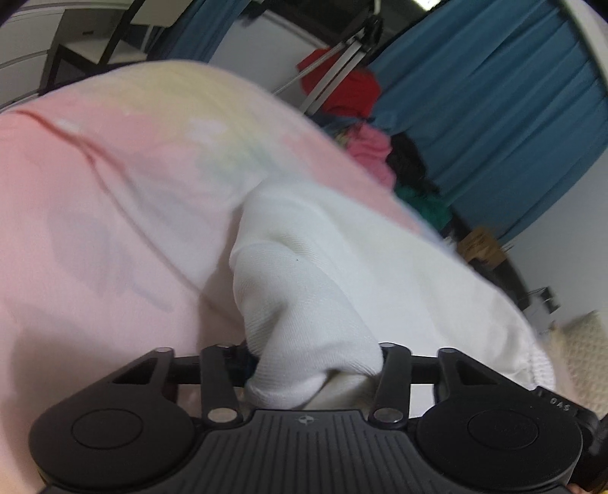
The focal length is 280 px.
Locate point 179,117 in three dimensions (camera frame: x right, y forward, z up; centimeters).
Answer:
(-16.6, 30.8, 18.9)

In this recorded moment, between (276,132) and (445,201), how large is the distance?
1615 mm

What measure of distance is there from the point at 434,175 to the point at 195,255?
1799mm

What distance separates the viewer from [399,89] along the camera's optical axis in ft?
4.265

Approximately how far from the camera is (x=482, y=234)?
1590 mm

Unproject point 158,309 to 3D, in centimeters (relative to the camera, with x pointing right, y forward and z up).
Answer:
(-9.8, 16.6, -3.1)

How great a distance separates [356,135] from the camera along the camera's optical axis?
128.7 centimetres

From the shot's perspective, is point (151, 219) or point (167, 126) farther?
point (167, 126)

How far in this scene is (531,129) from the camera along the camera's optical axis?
125.6 cm

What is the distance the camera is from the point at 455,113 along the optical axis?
136.2 centimetres

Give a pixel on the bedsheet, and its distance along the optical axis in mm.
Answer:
[113, 189], 189 mm

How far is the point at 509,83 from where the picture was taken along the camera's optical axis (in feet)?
3.711

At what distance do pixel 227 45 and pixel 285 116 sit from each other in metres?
1.283

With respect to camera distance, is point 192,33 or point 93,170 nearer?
point 93,170

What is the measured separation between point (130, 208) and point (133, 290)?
7.3 cm

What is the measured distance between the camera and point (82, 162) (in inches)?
7.07

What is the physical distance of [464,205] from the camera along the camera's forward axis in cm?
174.0

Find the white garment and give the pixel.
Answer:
[312,274]

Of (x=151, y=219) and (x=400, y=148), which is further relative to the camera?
(x=400, y=148)
